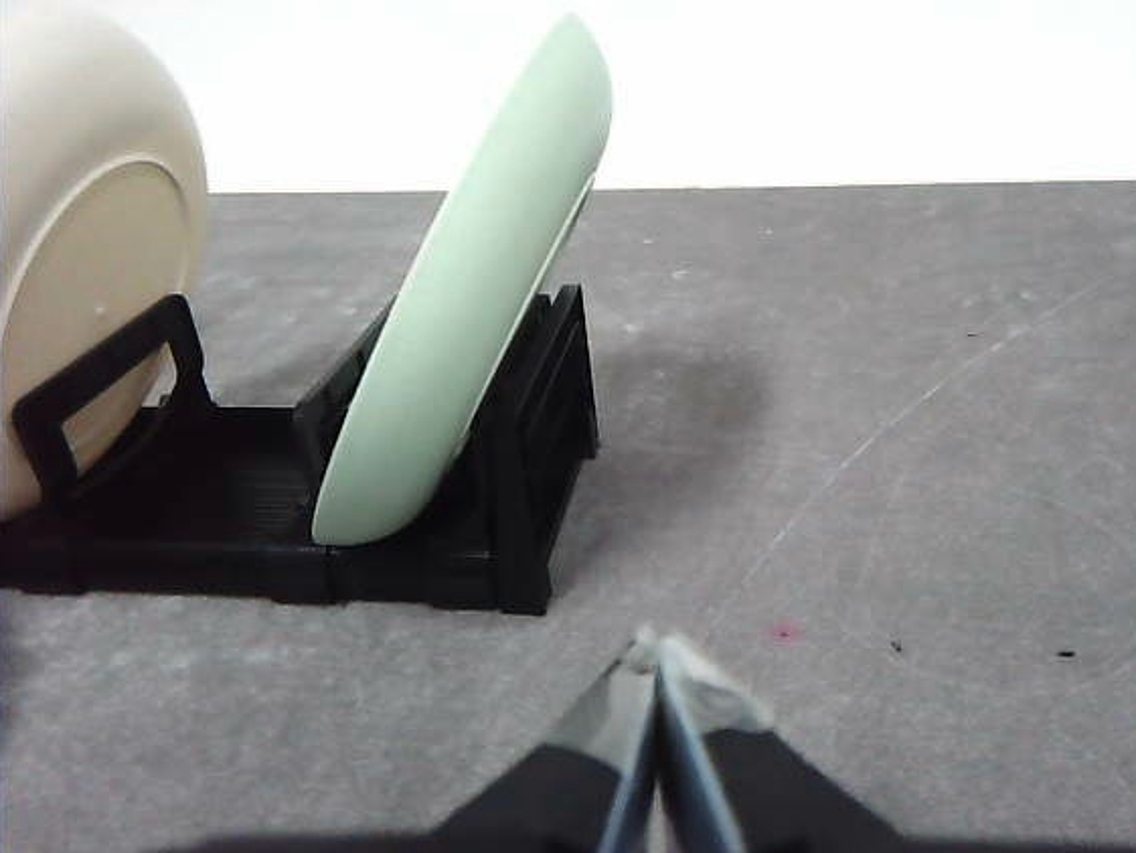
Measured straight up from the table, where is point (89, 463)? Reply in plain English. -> It's 3.0 cm up.
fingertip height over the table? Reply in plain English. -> The drop is 11.9 cm.
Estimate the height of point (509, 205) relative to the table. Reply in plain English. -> It's 14.4 cm up.
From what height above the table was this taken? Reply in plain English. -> It's 21.6 cm up.
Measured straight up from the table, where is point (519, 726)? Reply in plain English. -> Its height is 0.0 cm.
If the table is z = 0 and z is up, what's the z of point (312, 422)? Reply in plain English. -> Its height is 7.0 cm.
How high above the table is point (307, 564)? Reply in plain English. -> Its height is 1.7 cm.
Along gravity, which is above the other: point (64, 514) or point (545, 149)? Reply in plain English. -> It's point (545, 149).
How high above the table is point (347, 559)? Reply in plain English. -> It's 1.9 cm up.
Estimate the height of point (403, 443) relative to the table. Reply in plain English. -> It's 8.9 cm up.
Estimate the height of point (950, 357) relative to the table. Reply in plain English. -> It's 0.0 cm up.
